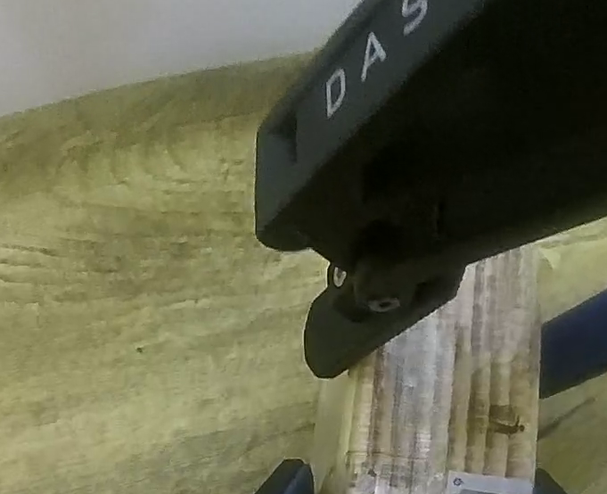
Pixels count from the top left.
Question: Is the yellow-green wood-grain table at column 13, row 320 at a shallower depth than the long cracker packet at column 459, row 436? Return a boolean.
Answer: False

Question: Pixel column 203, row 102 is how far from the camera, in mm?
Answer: 237mm

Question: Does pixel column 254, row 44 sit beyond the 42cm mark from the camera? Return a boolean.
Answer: False

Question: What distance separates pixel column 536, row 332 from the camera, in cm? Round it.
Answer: 14cm

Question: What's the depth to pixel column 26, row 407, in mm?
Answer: 172mm

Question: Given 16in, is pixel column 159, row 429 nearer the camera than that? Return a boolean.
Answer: True

